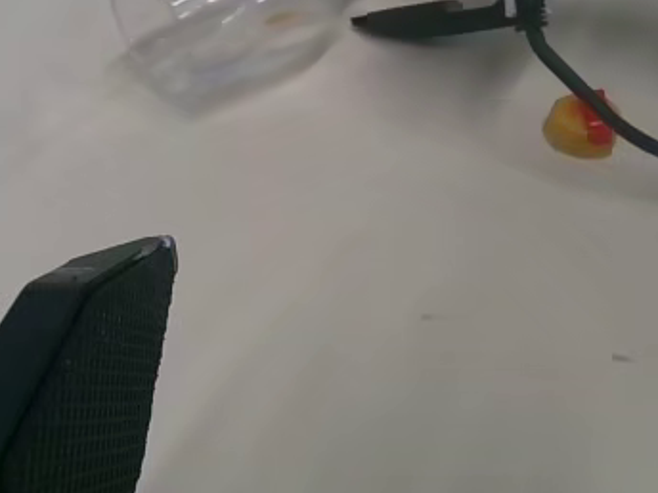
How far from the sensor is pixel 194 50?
342mm

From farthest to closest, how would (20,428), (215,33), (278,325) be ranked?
(215,33)
(278,325)
(20,428)

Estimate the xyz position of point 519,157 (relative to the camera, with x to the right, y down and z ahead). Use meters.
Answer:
(0.076, -0.035, 0.296)

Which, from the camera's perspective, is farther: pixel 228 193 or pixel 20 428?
pixel 228 193

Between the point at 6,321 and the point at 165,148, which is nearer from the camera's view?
the point at 6,321

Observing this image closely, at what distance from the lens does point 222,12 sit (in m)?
0.347

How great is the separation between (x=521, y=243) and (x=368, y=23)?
0.458 feet

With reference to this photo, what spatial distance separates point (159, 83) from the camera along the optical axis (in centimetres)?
32.8

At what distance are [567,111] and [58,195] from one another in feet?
0.654

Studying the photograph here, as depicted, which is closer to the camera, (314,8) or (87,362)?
(87,362)

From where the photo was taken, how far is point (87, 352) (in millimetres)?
76

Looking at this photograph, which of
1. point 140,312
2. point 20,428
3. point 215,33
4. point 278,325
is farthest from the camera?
point 215,33

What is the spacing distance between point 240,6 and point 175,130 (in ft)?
0.260

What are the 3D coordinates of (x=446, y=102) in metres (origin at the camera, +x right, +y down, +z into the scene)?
(0.051, -0.062, 0.320)

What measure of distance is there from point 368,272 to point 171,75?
0.138 m

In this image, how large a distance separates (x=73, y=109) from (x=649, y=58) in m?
0.256

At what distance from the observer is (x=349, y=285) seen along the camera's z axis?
0.255m

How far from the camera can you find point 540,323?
0.243 meters

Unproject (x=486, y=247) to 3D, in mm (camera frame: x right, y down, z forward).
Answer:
(56, 0, 265)

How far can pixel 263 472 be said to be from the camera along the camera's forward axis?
21.0 cm

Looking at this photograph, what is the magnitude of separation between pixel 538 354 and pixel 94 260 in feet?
0.576

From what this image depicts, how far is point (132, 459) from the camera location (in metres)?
0.087

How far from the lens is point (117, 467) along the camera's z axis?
0.082 m
